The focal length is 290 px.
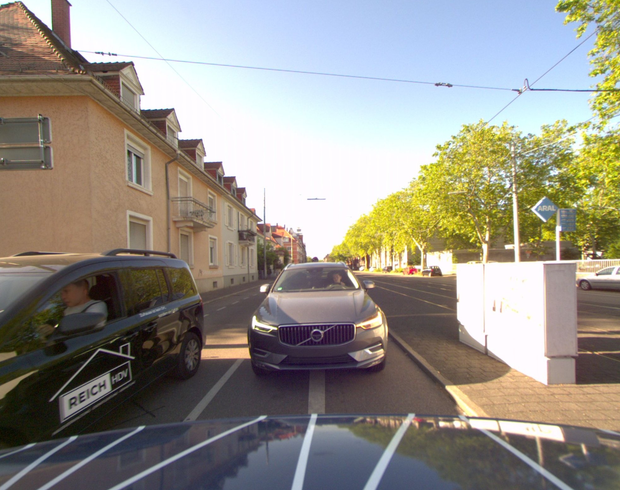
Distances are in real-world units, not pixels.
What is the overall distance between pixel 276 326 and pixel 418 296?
37.4ft

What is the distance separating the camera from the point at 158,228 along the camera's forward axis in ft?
44.1

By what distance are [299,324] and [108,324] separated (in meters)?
2.03

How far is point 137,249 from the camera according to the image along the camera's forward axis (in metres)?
12.2

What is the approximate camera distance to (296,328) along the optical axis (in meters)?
3.42

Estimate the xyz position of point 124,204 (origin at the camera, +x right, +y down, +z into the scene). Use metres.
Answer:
(-7.04, -1.50, 11.23)

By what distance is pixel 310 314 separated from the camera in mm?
3763

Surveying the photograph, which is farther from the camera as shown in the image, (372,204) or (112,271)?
(372,204)

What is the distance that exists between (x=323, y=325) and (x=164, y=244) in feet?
41.5

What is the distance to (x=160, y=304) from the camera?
3.66 metres

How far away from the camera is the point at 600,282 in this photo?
1519 centimetres

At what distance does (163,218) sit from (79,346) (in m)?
13.0

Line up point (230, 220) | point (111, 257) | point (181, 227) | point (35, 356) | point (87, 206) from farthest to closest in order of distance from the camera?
point (230, 220) → point (181, 227) → point (111, 257) → point (87, 206) → point (35, 356)

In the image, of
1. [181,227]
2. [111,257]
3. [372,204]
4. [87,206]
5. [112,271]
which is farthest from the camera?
[372,204]

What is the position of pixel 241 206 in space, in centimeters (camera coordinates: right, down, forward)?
(-616, -340, 2639)

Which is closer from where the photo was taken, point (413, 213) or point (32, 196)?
point (32, 196)

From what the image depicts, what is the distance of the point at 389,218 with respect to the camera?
43.7 metres

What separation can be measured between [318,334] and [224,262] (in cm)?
2028

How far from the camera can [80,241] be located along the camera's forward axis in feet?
30.7

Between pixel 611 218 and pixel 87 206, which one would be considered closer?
pixel 87 206

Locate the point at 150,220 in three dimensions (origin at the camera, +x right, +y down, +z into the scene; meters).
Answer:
(-6.98, -1.01, 12.83)

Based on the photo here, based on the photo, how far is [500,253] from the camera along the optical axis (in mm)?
43025

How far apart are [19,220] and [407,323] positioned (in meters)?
12.4
